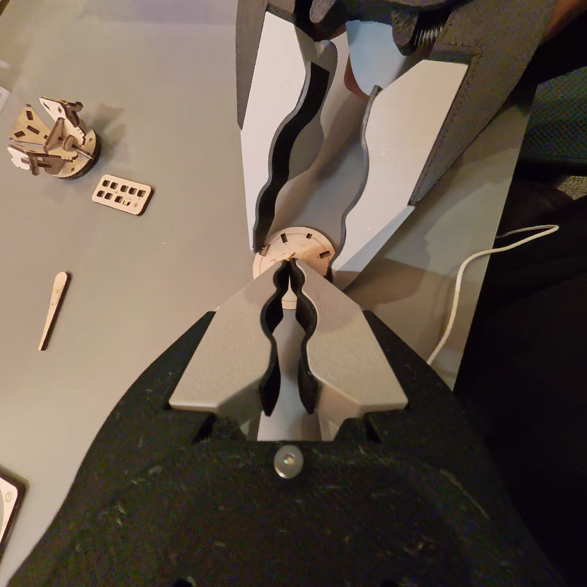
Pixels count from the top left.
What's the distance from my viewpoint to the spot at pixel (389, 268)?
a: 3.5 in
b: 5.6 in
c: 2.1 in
b
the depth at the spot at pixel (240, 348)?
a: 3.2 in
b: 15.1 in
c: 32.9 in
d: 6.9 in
a
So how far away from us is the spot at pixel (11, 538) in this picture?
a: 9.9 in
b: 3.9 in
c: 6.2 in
c
